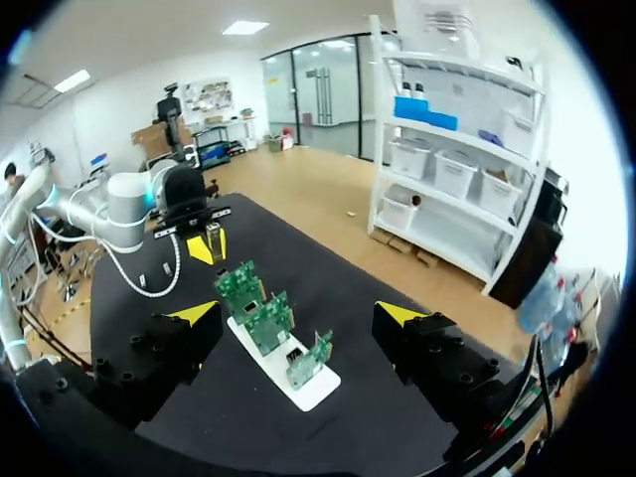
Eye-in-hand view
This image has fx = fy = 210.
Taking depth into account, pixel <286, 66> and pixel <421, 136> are 3.68 meters apart.
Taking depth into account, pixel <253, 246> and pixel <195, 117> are 4.18 meters apart.
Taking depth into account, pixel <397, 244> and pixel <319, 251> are 1.22 meters apart.
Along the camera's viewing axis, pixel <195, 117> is 3.34 meters out.
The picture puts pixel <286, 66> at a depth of 3.42 meters.
